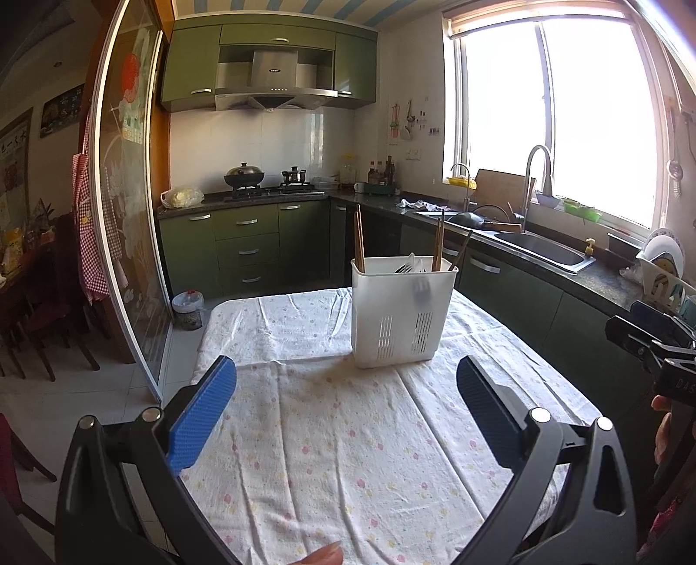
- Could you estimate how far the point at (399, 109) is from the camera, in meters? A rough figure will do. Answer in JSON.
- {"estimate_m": 1.78}
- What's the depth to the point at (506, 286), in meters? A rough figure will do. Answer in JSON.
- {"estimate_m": 0.75}
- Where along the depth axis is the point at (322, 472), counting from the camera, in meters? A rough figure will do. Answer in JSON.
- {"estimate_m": 0.24}
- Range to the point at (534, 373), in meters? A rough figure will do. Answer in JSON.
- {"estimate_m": 0.36}
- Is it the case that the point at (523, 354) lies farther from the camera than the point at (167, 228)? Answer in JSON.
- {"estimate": false}
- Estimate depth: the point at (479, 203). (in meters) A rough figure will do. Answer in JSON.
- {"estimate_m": 1.31}
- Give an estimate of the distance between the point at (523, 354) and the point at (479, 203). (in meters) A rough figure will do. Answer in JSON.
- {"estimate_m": 1.16}
